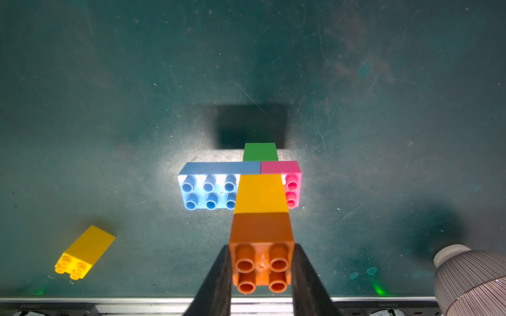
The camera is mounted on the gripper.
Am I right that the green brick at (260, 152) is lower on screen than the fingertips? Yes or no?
No.

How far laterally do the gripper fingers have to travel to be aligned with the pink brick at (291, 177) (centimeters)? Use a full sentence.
The sideways correction needed to align the end effector with the pink brick at (291, 177) is 2.6 cm right.

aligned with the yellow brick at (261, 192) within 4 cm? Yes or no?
yes

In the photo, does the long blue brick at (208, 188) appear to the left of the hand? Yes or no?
yes

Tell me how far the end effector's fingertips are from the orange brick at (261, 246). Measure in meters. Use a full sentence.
The orange brick at (261, 246) lies roughly 0.016 m from the fingertips.

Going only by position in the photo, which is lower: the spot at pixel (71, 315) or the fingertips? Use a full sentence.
In the photo, the spot at pixel (71, 315) appears lower than the fingertips.

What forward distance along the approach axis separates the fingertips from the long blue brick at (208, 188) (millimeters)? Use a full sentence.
The axial distance from the jaws to the long blue brick at (208, 188) is 50 mm.

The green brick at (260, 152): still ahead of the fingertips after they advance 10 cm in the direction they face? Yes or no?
no

